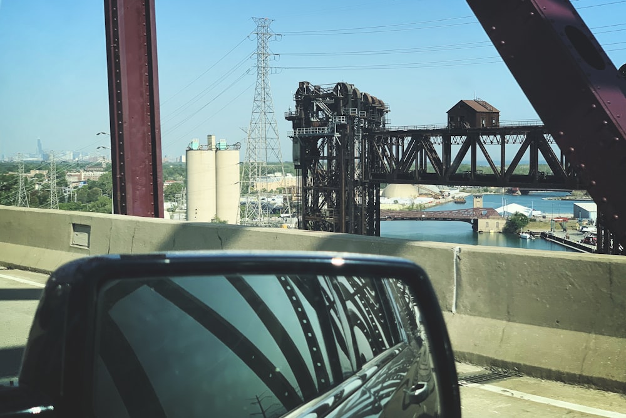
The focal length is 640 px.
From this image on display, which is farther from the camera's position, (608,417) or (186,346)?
(608,417)

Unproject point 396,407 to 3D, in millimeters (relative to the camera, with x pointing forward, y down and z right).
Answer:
(2279, 708, 299)

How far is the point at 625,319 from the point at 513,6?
330cm

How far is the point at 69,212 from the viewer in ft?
38.6

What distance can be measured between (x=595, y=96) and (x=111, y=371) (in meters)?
5.88

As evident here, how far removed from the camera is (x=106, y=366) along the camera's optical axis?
58.5 inches

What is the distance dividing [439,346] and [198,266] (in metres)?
1.07

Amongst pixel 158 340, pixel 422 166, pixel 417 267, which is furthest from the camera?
pixel 422 166

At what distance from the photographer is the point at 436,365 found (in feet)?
7.86

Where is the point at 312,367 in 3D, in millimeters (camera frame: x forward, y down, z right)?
(2059, 512, -3)

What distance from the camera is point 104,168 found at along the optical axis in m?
16.6

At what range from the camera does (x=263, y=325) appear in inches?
75.6

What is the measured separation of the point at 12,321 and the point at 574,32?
764 centimetres

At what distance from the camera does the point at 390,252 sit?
7059 mm

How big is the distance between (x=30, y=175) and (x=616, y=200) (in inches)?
552

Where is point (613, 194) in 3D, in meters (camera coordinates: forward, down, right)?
(6.35, -0.14, 2.99)

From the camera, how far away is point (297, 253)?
6.83 feet

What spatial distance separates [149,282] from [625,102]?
19.4 feet

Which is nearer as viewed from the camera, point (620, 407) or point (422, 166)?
point (620, 407)

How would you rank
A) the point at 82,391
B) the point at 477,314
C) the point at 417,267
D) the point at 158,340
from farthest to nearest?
the point at 477,314 > the point at 417,267 > the point at 158,340 > the point at 82,391

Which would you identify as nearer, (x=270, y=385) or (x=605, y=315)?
(x=270, y=385)

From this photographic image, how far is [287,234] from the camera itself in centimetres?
805

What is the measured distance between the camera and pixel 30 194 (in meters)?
16.4
